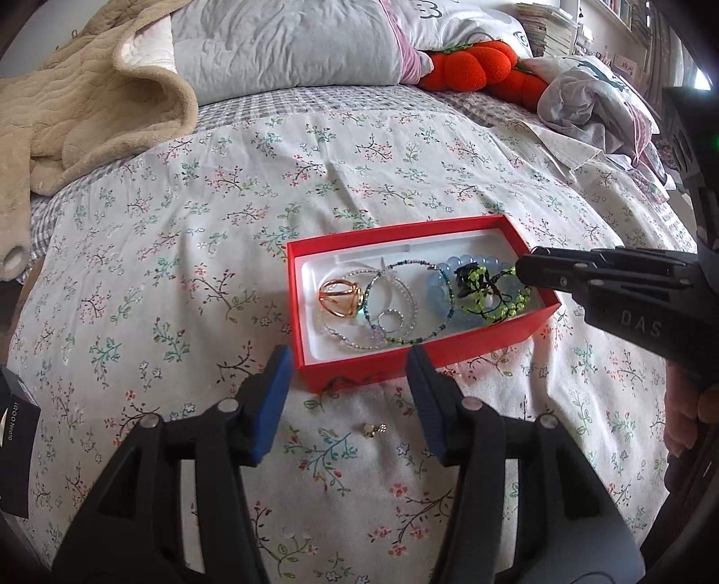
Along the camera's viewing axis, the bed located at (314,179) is 34cm out.
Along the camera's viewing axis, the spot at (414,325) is 17cm out.
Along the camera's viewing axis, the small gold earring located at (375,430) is 16cm out.
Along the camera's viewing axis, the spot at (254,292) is 22cm out.
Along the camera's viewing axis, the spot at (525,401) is 16cm out.
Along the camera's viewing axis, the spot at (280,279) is 23cm out.
